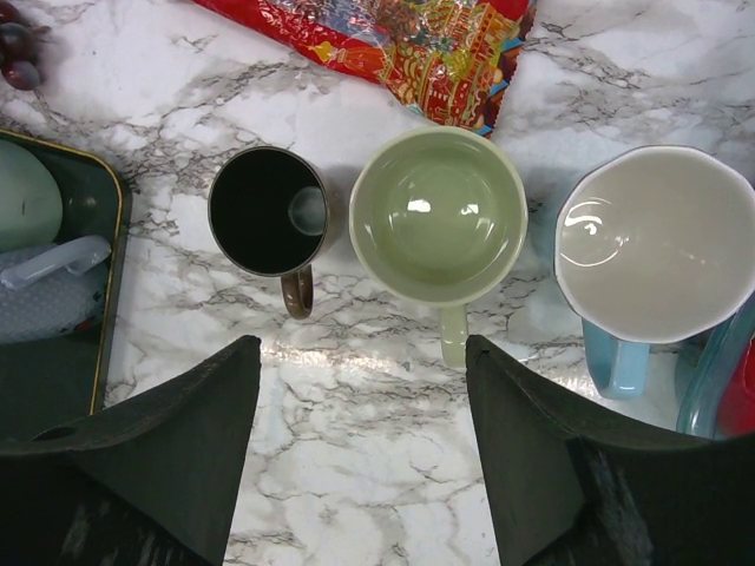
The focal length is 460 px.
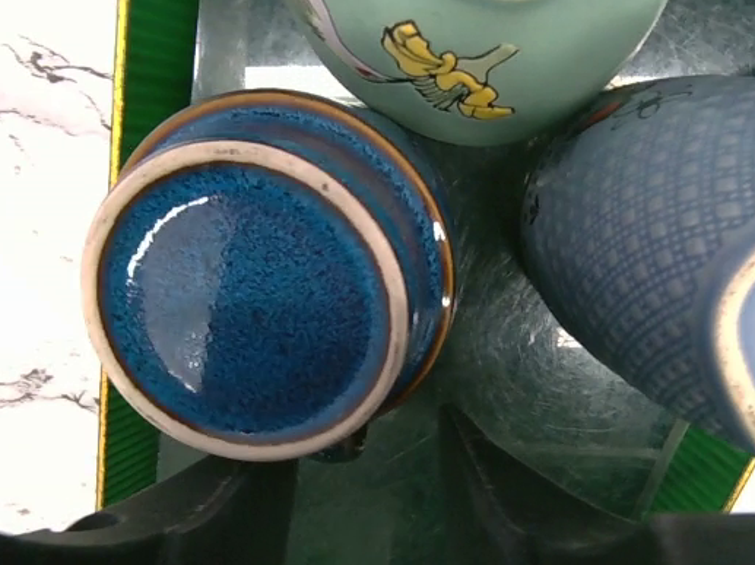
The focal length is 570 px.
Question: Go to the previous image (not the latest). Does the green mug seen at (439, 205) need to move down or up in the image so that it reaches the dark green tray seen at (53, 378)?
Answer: down

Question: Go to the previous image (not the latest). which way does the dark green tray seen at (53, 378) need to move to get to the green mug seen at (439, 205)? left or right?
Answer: right

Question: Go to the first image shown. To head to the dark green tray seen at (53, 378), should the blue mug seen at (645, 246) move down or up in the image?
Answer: down

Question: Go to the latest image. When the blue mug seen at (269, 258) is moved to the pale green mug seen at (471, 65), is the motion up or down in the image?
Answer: up

